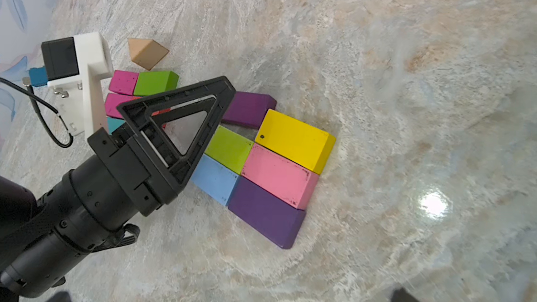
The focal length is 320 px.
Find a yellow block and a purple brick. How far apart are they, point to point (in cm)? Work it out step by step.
Yellow block: pixel (290, 138), depth ≈ 26.2 cm
Purple brick: pixel (271, 215), depth ≈ 25.4 cm
Gap in the image plane ≈ 5.9 cm
Depth gap = 26.2 - 25.4 = 0.8 cm
Total distance = √(gap in the image plane² + depth gap²) = √(5.9² + 0.8²) = 6.0 cm
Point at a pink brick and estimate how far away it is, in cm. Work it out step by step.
Position in the image: (280, 175)
Edges: (246, 160), (312, 194)
Apparent size = √((312 - 246)² + (194 - 160)²) = 74 px
Physical size ≈ 6.3 cm
Distance = focal length · physical size / apparent size = 320 · 6.3 / 74 = 27.2 cm
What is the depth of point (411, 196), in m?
0.21
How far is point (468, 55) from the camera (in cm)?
21.8
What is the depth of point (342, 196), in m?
0.24
